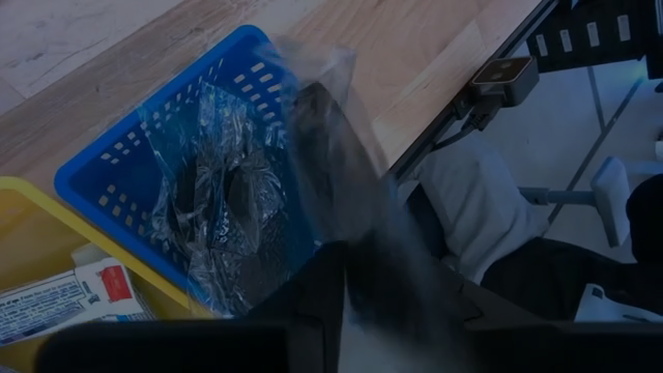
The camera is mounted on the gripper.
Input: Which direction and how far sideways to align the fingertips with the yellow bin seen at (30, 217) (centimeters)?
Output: left by 16.5
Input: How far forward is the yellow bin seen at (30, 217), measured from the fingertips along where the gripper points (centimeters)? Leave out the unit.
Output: 5.7
